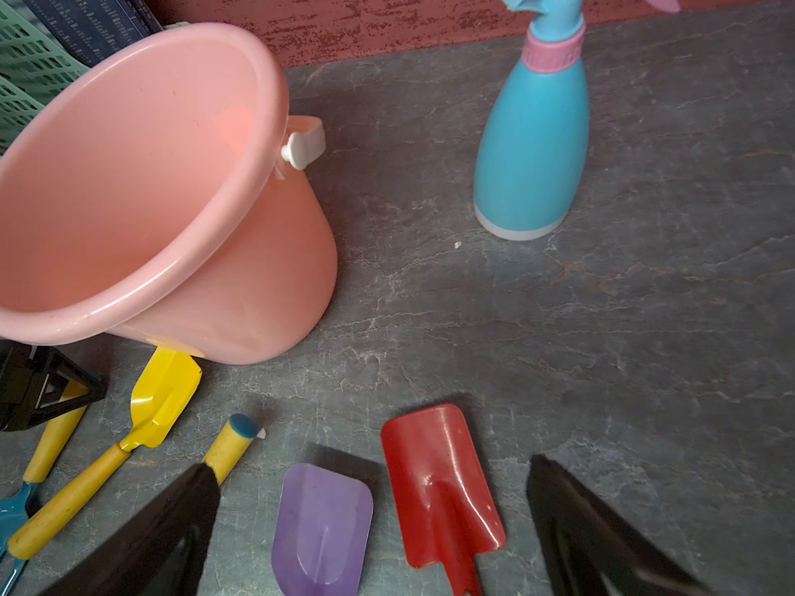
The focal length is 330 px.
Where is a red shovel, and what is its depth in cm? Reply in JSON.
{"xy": [451, 528], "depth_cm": 23.1}
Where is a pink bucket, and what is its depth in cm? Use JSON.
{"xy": [147, 226], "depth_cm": 29.6}
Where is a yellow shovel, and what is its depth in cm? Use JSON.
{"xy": [167, 383], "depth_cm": 33.4}
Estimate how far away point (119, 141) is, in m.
0.276
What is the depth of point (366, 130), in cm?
41.4
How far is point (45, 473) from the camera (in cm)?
33.1
